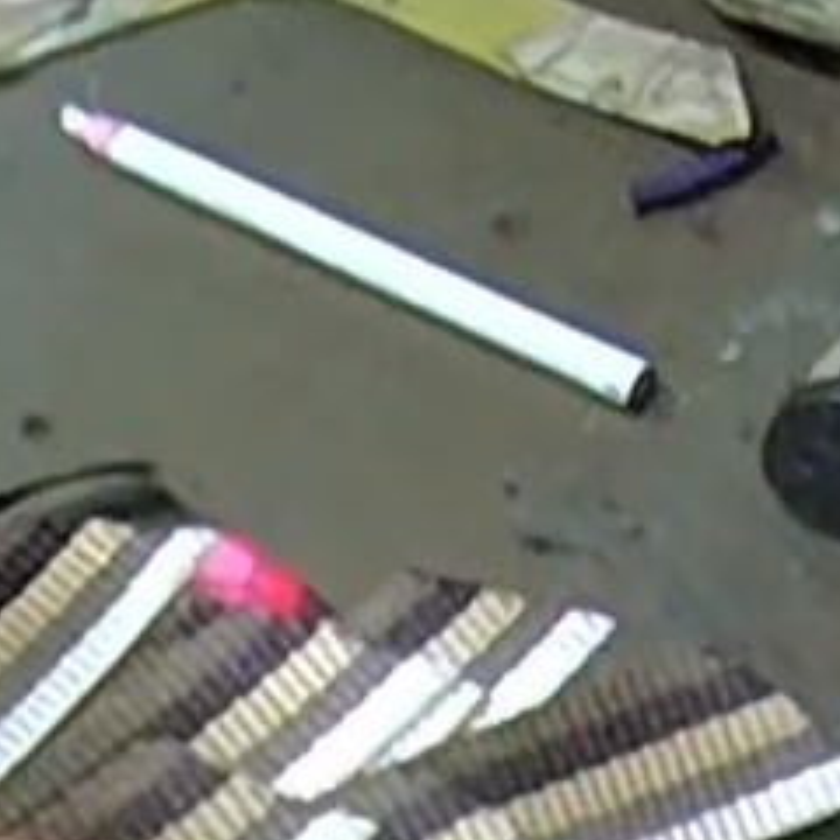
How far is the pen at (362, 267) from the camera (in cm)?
45.2
